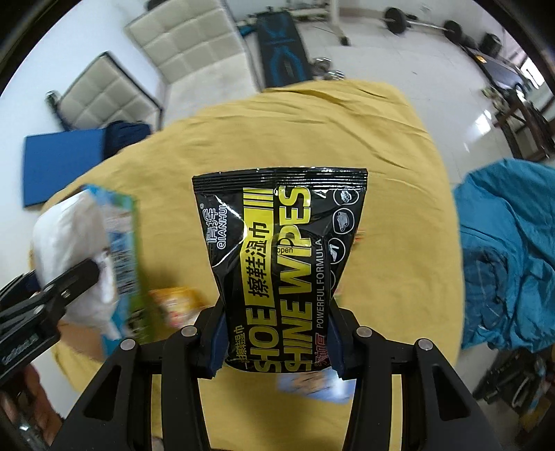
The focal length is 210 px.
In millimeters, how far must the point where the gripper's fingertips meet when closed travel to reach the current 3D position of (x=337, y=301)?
126

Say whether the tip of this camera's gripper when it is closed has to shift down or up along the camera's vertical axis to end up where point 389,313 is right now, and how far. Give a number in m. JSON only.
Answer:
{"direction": "down", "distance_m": 0.057}

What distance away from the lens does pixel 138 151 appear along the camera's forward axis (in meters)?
0.306

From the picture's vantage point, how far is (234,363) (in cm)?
9.4

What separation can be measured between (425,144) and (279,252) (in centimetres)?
28.2

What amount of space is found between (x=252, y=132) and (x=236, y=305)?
0.246m

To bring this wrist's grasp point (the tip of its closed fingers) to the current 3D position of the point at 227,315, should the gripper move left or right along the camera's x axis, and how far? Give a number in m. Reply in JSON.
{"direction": "left", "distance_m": 0.023}

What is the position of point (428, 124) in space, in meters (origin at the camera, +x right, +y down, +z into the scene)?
(0.872, -0.630, 0.855)

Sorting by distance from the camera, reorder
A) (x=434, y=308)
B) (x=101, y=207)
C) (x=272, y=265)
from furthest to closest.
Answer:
(x=101, y=207), (x=434, y=308), (x=272, y=265)

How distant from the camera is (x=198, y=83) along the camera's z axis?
0.671 m

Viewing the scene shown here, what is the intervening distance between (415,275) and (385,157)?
0.150m

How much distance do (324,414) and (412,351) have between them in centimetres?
26.0

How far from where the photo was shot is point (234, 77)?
636 millimetres

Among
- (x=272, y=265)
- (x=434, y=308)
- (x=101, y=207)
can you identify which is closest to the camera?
(x=272, y=265)

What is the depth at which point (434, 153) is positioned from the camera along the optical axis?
0.736 ft

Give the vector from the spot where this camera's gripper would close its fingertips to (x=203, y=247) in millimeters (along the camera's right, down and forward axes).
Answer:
(-95, -20, 138)

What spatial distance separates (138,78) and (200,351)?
102.2cm

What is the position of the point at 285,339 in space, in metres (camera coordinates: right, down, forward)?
(0.005, 0.049, 0.090)

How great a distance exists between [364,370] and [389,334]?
0.674 ft

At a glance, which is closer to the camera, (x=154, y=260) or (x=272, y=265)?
(x=272, y=265)

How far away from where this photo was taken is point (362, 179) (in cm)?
8.7

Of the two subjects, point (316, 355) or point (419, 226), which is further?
point (419, 226)

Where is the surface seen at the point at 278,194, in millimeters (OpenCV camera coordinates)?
(1, -17, 89)

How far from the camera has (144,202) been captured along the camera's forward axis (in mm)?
293

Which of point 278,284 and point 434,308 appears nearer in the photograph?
point 278,284

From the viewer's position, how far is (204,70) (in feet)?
2.207

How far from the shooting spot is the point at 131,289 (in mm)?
269
